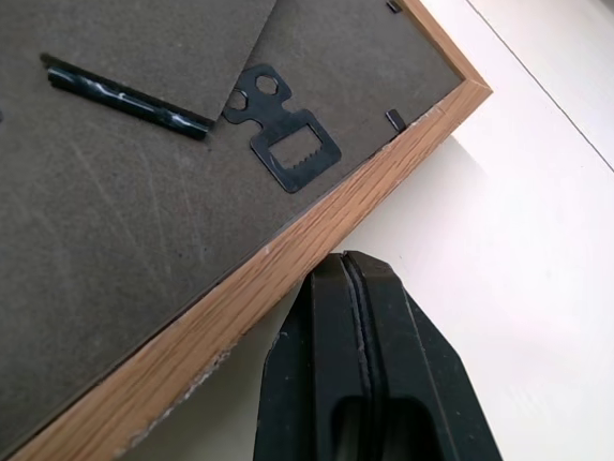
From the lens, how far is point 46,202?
6.7cm

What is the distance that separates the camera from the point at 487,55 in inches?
8.83

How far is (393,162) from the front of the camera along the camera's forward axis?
11.1 centimetres

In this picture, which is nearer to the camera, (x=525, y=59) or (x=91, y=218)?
(x=91, y=218)

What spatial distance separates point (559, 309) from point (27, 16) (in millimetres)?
186

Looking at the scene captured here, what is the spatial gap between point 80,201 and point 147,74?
3.0 cm

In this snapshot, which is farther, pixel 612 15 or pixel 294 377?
pixel 612 15

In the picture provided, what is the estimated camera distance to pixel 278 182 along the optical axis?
8.9cm

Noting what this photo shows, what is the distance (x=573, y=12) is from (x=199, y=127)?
0.336 m

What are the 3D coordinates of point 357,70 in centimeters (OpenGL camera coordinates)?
(1.5, 4.6, -12.1)

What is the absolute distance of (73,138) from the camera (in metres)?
0.073

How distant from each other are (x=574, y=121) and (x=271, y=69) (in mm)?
210

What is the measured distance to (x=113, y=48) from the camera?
83mm

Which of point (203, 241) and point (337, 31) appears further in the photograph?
point (337, 31)

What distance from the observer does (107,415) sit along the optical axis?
61 mm

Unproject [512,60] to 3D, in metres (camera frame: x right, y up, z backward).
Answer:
(0.115, 0.095, -0.235)

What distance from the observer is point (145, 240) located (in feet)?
0.239

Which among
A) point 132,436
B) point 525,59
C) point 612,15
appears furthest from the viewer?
point 612,15

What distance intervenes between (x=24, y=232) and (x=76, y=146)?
0.058ft

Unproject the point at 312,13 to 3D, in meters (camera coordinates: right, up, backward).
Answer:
(0.002, 0.063, -0.121)

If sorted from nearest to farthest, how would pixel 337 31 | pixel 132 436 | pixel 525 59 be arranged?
pixel 132 436
pixel 337 31
pixel 525 59

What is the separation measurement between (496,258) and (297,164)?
0.099m

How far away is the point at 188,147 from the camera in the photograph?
0.082 meters
